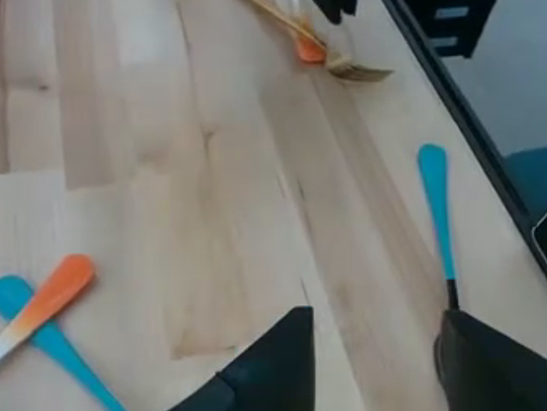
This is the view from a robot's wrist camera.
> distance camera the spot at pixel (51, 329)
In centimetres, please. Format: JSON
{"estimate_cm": 28.2}
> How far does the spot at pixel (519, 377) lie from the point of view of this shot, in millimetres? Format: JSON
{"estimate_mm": 71}
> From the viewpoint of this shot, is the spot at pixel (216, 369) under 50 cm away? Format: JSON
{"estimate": true}
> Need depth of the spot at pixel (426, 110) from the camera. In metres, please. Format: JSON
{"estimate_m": 0.400}
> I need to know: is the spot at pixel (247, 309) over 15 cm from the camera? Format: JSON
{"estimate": true}
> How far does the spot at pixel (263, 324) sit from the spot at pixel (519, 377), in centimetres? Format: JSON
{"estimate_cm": 22.8}
